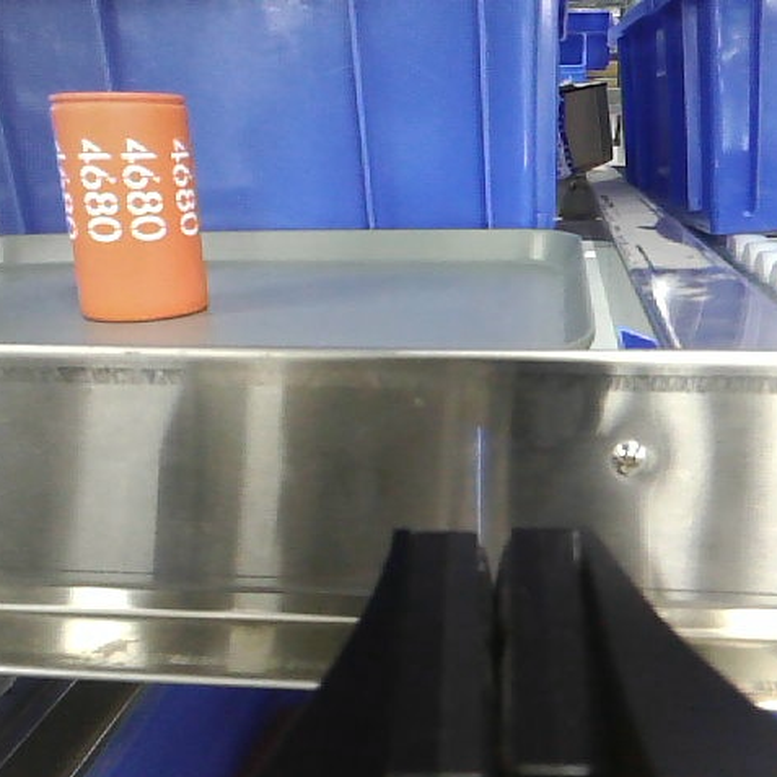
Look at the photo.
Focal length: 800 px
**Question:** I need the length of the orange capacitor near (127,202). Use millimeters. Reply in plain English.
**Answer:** I make the orange capacitor near (127,202) about 82 millimetres.

